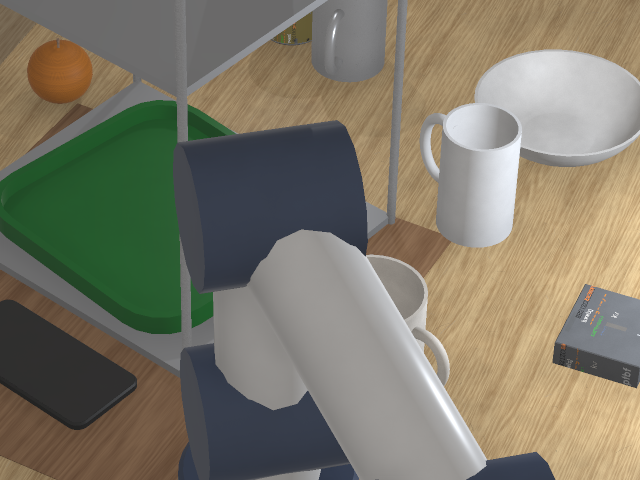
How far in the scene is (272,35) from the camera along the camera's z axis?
183.7 centimetres

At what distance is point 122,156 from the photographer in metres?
2.180

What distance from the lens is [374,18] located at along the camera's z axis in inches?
88.81

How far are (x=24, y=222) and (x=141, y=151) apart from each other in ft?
0.474

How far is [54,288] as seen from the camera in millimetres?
2042

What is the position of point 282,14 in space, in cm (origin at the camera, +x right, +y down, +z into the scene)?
(-3.0, -17.8, 184.9)

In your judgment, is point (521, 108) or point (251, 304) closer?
point (251, 304)

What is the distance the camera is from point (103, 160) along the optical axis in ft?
7.134

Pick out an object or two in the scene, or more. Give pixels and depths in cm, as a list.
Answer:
- bowl (566,105): 226.5 cm
- mug (474,172): 205.3 cm

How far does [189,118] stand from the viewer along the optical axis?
7.261 feet

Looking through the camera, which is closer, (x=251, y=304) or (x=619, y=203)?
(x=251, y=304)

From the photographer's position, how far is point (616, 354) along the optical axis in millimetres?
1970

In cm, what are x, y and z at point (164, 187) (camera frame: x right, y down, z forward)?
(-14.2, -4.8, 214.6)

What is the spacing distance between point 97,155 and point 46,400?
0.323 meters

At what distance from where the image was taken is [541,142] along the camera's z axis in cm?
222.2

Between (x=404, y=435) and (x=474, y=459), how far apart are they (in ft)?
0.173

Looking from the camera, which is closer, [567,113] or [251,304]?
[251,304]

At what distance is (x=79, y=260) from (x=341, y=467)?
0.355 m
